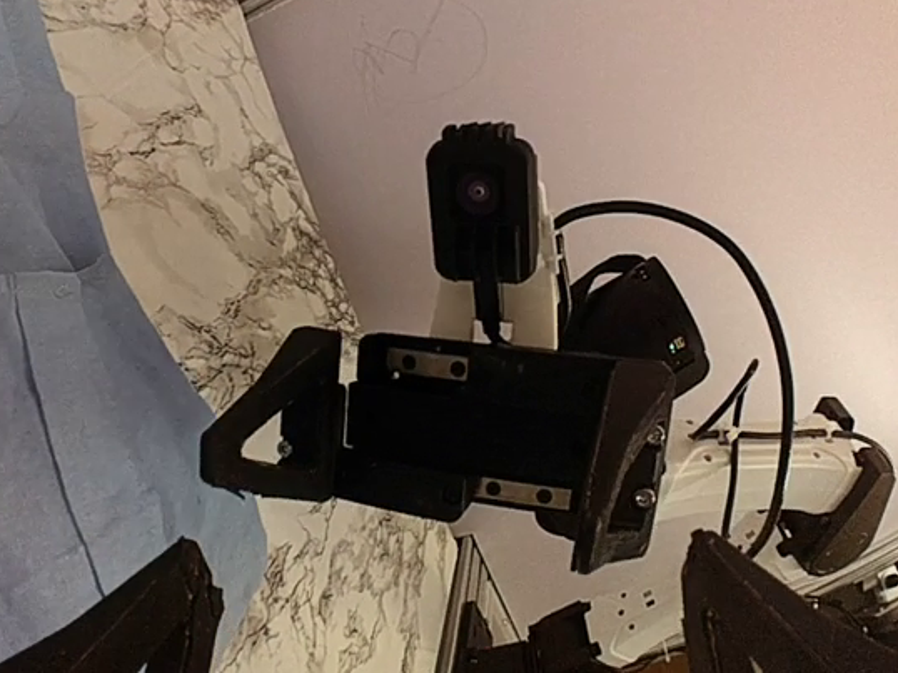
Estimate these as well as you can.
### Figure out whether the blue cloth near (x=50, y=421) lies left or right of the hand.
Left

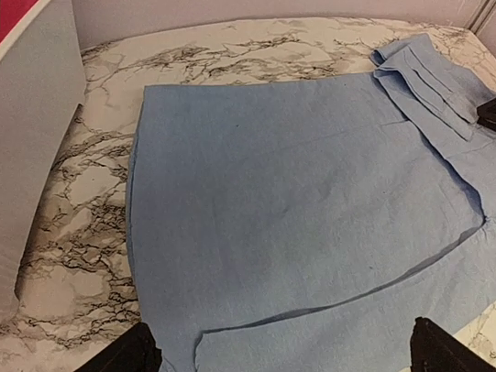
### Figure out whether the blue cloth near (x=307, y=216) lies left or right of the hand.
Right

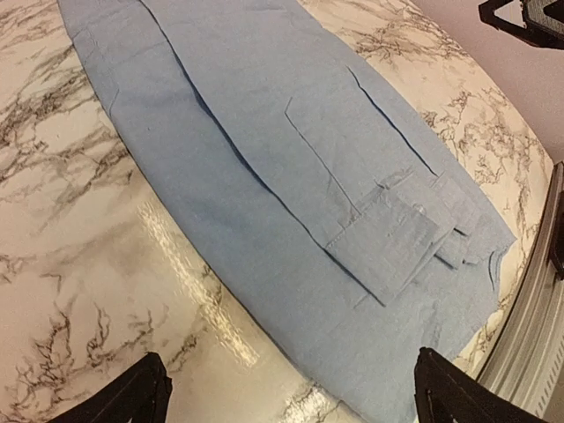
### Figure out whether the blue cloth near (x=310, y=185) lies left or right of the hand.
Right

